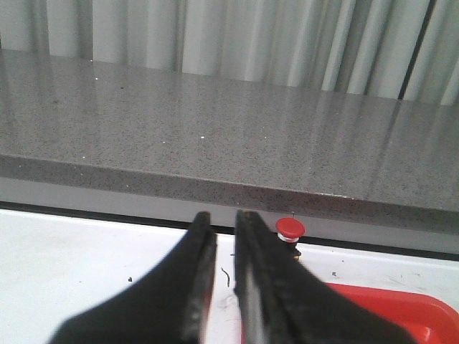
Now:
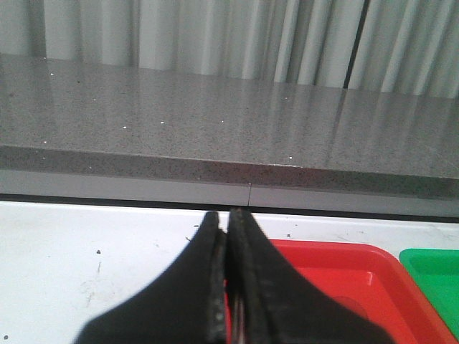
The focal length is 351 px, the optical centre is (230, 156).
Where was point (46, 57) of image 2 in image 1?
[92, 60]
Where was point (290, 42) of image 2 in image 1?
[341, 49]
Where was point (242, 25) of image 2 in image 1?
[290, 30]
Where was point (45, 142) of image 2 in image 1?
[84, 157]
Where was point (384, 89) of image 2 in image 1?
[444, 102]
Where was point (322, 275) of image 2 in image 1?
hidden
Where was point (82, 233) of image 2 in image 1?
[114, 255]
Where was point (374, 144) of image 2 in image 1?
[436, 171]
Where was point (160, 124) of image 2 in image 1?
[200, 139]
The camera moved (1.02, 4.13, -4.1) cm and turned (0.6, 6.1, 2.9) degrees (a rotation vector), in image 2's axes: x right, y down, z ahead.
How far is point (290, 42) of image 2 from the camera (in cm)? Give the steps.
Match in image 1: (341, 49)
Lens distortion: small
Corrected for the turn = (341, 49) rotated by (-0.6, -6.1, -2.9) degrees = (296, 51)
Shift in y = 51 - 42 = 9 px, too small to triangulate
Depth by eye ≈ 112.9 cm
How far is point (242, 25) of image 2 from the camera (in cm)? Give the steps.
Match in image 1: (290, 30)
Lens distortion: small
Corrected for the turn = (290, 30) rotated by (-0.6, -6.1, -2.9) degrees = (246, 34)
Shift in y = 34 - 25 = 9 px, too small to triangulate
Depth by eye ≈ 110.6 cm
